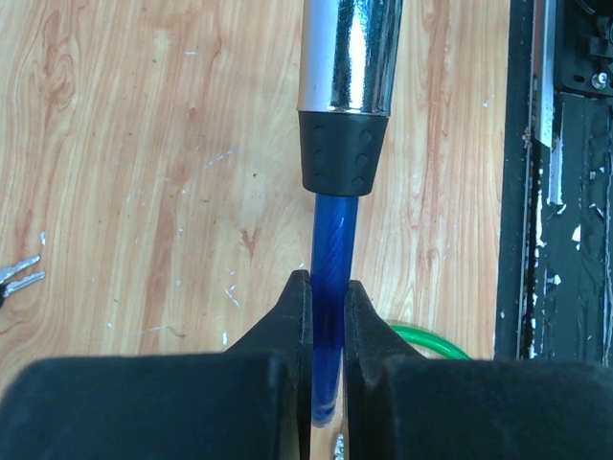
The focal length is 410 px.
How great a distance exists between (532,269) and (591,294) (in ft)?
0.180

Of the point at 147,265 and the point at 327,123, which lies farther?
the point at 147,265

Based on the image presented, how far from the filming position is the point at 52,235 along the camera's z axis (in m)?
0.316

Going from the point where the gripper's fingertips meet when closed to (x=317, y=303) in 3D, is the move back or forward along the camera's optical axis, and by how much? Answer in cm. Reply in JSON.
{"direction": "back", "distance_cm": 3.5}

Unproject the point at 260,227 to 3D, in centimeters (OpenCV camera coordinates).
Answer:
(-3.5, -0.2, 32.4)

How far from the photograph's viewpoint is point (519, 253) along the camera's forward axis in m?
0.336

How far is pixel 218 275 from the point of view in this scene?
31.8 centimetres

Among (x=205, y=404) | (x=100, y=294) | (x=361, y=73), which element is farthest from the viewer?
(x=100, y=294)

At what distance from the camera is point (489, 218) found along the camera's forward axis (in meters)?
0.334

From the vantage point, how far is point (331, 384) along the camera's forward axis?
0.125 m

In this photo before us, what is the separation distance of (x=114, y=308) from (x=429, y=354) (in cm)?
23.8

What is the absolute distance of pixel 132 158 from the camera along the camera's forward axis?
327 mm

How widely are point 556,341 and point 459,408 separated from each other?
0.359 m

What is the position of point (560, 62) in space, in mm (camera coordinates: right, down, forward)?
(224, -148, 348)

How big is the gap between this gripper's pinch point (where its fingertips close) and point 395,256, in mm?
187

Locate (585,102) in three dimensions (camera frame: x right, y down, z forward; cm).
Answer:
(25.1, -11.5, 35.3)

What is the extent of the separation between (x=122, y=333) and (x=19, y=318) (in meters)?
0.072

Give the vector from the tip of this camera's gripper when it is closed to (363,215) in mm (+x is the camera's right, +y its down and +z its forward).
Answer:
(36, -32, 181)

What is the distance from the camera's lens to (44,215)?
0.318 m

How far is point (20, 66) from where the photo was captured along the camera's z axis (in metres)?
0.333

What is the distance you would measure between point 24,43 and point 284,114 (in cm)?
20.8

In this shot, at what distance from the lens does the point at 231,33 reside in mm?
345

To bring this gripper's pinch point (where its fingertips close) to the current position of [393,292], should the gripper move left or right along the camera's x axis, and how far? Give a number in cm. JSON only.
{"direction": "right", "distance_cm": 5.9}

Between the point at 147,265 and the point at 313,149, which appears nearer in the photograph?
the point at 313,149

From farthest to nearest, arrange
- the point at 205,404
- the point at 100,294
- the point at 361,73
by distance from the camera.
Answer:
the point at 100,294
the point at 361,73
the point at 205,404

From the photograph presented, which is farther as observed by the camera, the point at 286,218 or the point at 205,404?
the point at 286,218

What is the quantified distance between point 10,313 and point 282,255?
19.8 centimetres
